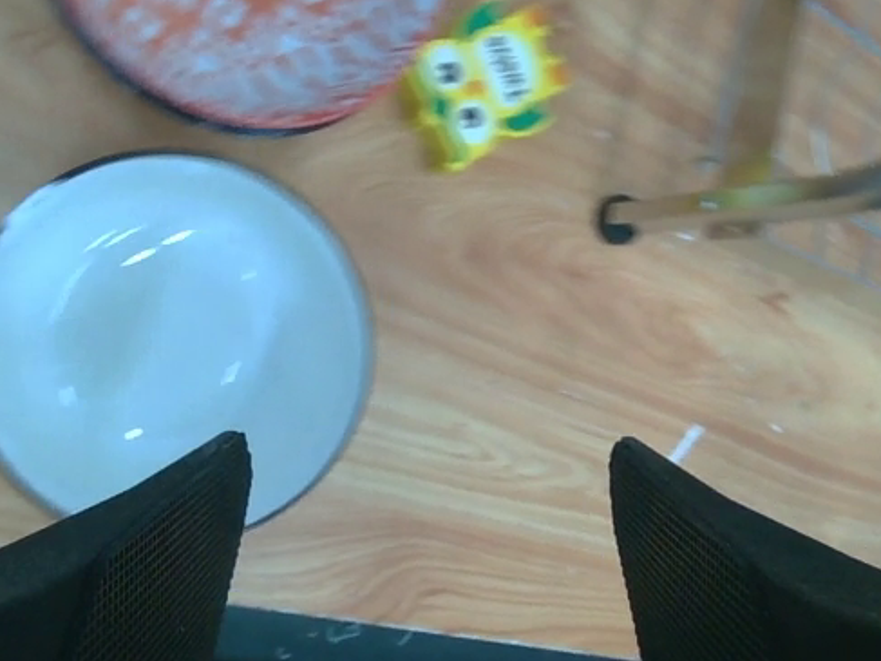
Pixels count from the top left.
Measure the width of the yellow owl block near (482, 78) from the image.
Options: 8.5 cm | 4.7 cm
=> 4.7 cm
Give the depth of the yellow owl block near (482, 78) relative to the camera.
Options: 15.8 cm | 30.8 cm | 8.1 cm
=> 30.8 cm
What distance separates the red-patterned bowl near (259, 11) from the camera?
Options: 6.4 cm | 52.5 cm | 26.0 cm | 12.9 cm
=> 26.0 cm
